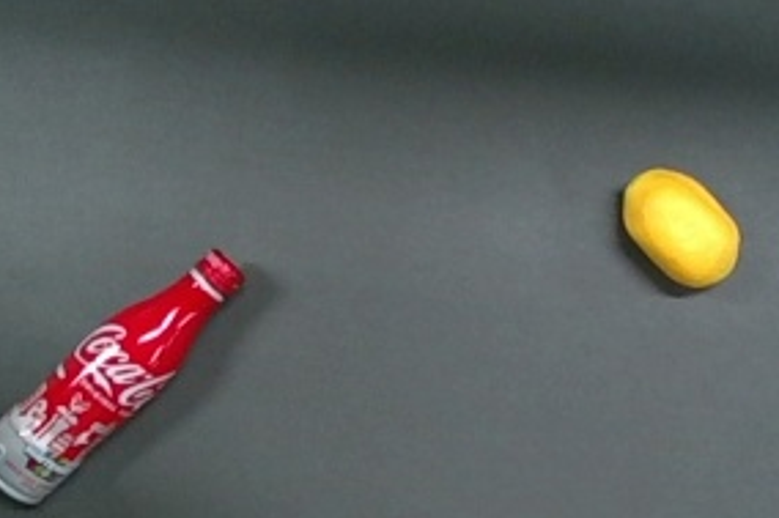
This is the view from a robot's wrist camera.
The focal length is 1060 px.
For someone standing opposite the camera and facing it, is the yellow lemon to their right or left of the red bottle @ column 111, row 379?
Left
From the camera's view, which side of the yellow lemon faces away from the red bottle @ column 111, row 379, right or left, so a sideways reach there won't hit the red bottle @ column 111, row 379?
Right
